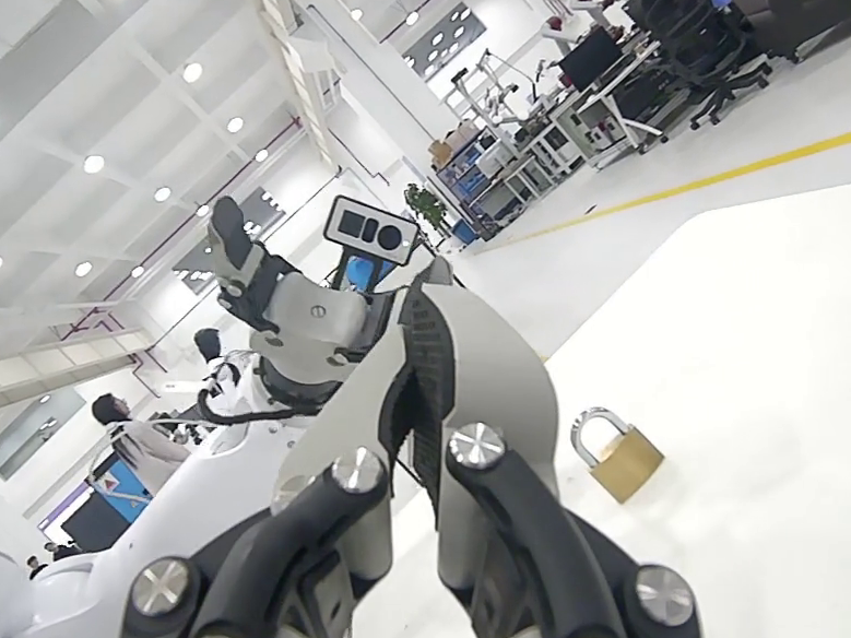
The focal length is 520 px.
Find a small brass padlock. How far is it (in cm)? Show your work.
Pixel: (623, 460)
Edge pixels: (589, 471), (635, 427)
Size in pixels = sqrt((635 - 589)**2 + (471 - 427)**2) = 64 px
Real size ~ 4.4 cm
Distance from the camera = focal length * real size / size in pixels = 520 * 4.4 / 64 = 35.8 cm
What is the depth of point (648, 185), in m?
3.579
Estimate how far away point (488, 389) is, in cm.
9.9
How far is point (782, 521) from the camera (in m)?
0.248
